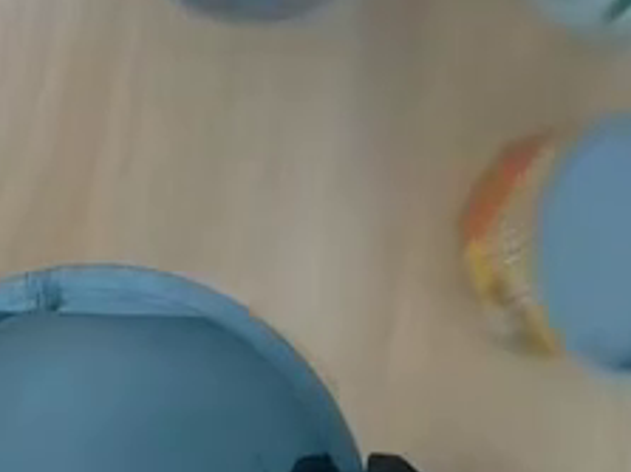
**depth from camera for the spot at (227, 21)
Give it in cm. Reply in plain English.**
The depth of the spot at (227, 21) is 22.5 centimeters.

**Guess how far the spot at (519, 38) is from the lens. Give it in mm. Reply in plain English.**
In this image, the depth of the spot at (519, 38) is roughly 251 millimeters.

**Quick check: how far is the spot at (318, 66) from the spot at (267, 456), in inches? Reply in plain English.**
Measured point to point, the spot at (318, 66) and the spot at (267, 456) are 5.5 inches apart.

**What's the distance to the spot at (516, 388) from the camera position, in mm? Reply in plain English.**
The camera sees the spot at (516, 388) at a depth of 252 millimeters.

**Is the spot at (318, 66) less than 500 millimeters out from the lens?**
yes

